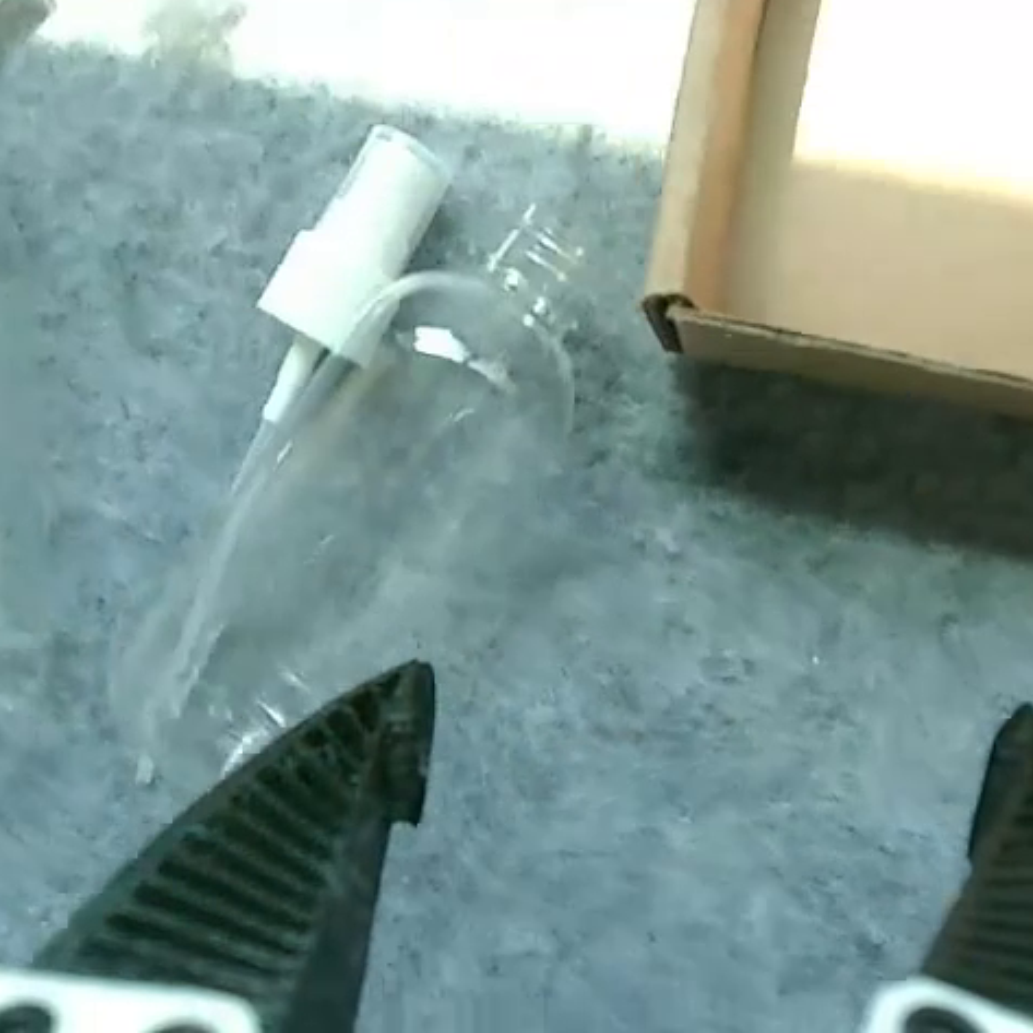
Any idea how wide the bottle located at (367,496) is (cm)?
4.9 centimetres.

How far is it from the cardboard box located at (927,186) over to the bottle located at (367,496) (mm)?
116 millimetres.

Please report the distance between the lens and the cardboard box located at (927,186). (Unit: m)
0.170 metres.

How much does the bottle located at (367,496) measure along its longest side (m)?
0.135 metres.

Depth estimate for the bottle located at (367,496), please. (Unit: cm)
19.5 centimetres.

